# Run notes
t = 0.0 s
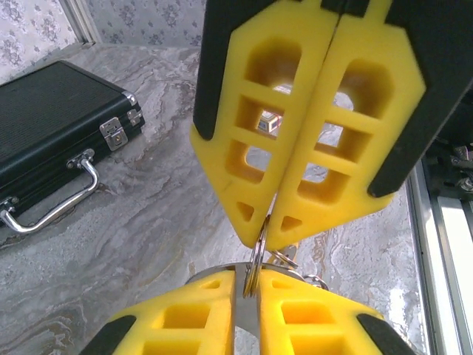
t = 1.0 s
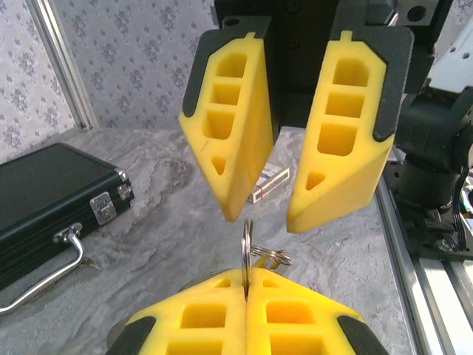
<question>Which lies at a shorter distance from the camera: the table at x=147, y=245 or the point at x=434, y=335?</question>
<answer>the point at x=434, y=335</answer>
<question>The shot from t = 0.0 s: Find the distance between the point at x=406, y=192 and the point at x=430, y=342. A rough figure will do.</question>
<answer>roughly 15 cm</answer>
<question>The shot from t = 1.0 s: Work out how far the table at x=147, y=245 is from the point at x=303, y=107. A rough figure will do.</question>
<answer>roughly 29 cm</answer>
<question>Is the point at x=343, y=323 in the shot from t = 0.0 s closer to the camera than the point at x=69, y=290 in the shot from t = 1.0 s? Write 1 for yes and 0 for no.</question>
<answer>1</answer>
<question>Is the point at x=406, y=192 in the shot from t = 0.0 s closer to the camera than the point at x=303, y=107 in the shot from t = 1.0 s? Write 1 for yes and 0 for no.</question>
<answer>0</answer>
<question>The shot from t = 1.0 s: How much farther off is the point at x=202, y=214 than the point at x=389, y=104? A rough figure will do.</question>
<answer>roughly 32 cm</answer>
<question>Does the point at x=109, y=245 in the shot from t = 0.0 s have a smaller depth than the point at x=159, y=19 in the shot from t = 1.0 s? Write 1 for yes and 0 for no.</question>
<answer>1</answer>
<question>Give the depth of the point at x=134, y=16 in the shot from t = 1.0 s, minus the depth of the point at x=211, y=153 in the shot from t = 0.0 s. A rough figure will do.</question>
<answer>58 cm</answer>
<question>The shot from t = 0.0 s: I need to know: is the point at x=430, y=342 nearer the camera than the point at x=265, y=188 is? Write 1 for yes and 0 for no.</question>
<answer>0</answer>
